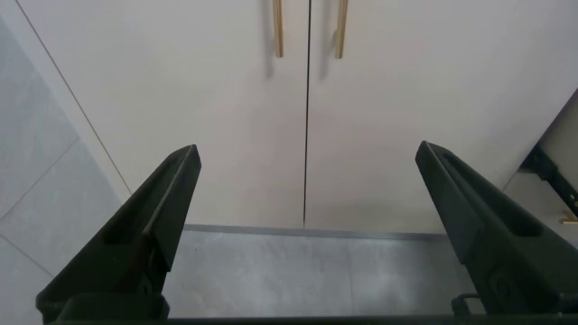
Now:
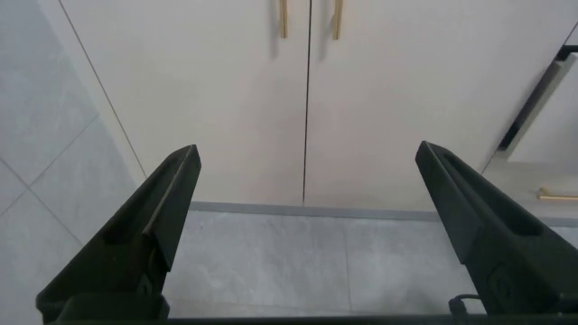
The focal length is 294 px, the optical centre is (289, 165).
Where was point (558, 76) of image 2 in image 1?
out of view
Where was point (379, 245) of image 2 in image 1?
[385, 268]
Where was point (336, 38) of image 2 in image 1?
[339, 56]
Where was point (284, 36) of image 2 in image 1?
[279, 55]
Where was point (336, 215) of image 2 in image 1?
[339, 235]
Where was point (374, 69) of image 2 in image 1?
[381, 88]
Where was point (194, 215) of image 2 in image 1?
[188, 235]
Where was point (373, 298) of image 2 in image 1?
out of view
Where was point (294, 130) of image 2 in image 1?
[293, 153]
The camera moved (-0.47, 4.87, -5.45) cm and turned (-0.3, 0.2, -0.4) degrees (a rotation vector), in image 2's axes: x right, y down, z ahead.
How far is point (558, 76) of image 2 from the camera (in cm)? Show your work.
In image 1: out of view, so can't triangulate
Depth ≈ 51.5 cm
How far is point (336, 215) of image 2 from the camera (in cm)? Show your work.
In image 1: (339, 235)
Lens distortion: small
With the camera's turn undone = (339, 235) rotated by (0.3, -0.2, 0.4) degrees = (337, 234)
Parallax in y = 234 - 215 = 19 px
Pixels from centre = 234 - 165 = 69 px
Depth = (focal length · move down - pixels from centre · move ahead) / parallax = (294 · 4.87 - 69 · (-5.45)) / 19 = (1431.78 - (-376.05)) / 19 = 1807.83 / 19 = 95.1 cm
